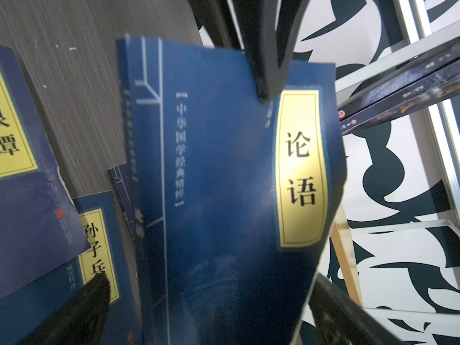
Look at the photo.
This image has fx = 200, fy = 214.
1. Which side edge of the image, right or left, would the dark blue portrait book at [2, 324] reach first if pushed sideways along the shortest route out?
left
2. In OpenGL-style texture coordinates with v = 0 at the bottom of the image, which has the smaller v, the navy book at [8, 229] or the dark blue portrait book at [2, 324]?
the dark blue portrait book
3. Seen from the wrist camera, if the navy book at [8, 229] were carried over to a box held by the gripper, which way would the navy book at [8, 229] move, left or right?
right
